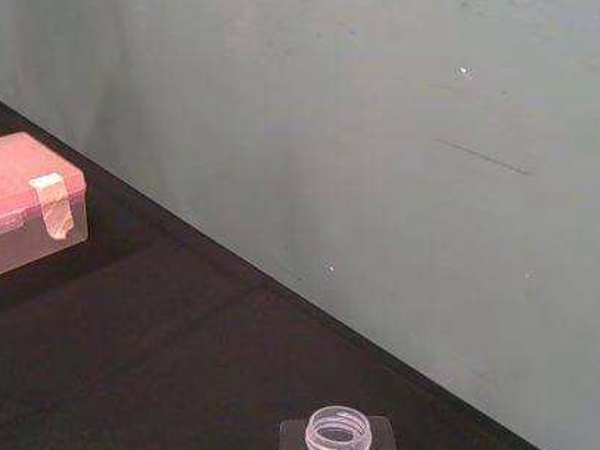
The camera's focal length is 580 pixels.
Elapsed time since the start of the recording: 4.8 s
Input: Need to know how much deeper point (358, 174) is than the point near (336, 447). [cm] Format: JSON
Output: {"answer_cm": 62.6}
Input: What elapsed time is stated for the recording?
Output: 4.8 s
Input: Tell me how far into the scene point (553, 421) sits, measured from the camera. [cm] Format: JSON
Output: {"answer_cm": 71.4}
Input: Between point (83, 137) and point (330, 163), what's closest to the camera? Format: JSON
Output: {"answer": "point (330, 163)"}
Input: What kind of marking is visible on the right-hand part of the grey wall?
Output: A thin, dark diagonal scratch
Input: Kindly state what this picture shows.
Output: The picture shows a pink-lidded box and the open top of a clear container on a dark surface beside a grey wall.
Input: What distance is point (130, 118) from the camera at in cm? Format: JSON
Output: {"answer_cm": 107.7}
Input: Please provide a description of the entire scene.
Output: A dark surface lies against a plain grey wall that bears a few scuffs and specks. At the left edge is a partly visible box with a pink lid and a strip of tape on its corner. At the bottom, the open threaded neck of a clear container is in view.
